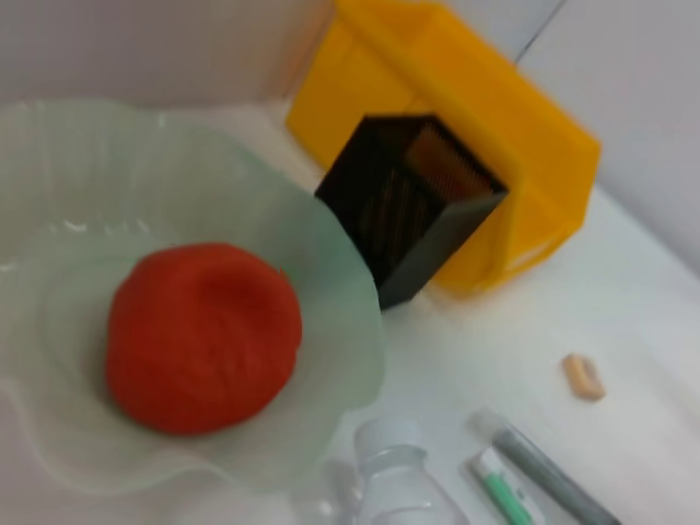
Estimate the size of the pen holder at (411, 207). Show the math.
Actual span ≈ 9.5 cm
Edge pixels: (345, 148), (450, 254)
Apparent span = √((450 - 345)² + (254 - 148)²) = 149 px
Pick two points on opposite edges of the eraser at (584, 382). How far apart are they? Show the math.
Actual span ≈ 3.9 cm
Edge pixels: (573, 353), (593, 402)
Apparent span = √((593 - 573)² + (402 - 353)²) = 53 px
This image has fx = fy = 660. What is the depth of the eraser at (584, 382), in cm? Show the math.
Depth = focal length × actual span / apparent span = 660 × 3.9 / 53 = 48.6 cm
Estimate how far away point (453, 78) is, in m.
0.57
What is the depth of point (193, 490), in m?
0.29
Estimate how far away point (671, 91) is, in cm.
76.6
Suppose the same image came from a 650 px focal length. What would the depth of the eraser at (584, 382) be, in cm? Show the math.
Depth = focal length × actual span / apparent span = 650 × 3.9 / 53 = 47.8 cm
